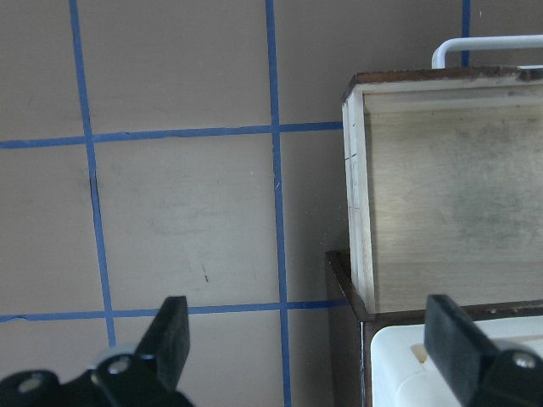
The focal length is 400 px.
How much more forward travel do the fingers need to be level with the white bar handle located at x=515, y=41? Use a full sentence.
The remaining forward travel before the fingers are even with the white bar handle located at x=515, y=41 is 24 centimetres.
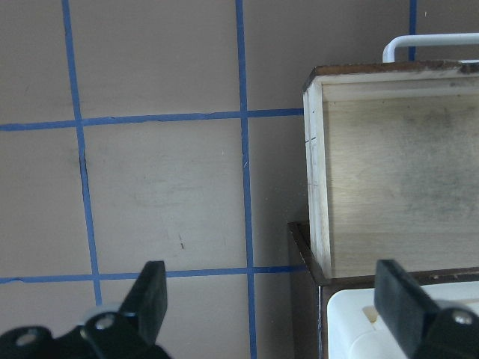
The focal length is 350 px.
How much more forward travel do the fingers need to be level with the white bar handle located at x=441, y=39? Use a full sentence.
The remaining forward travel before the fingers are even with the white bar handle located at x=441, y=39 is 24 centimetres.
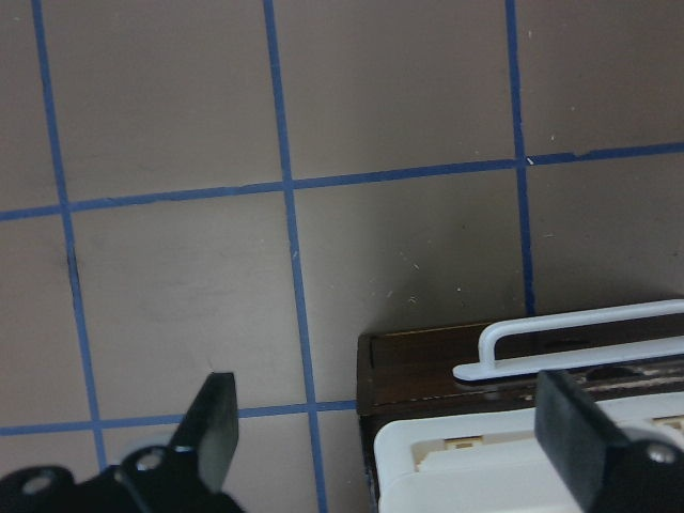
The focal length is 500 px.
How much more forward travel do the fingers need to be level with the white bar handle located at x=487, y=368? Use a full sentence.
The remaining forward travel before the fingers are even with the white bar handle located at x=487, y=368 is 18 centimetres.
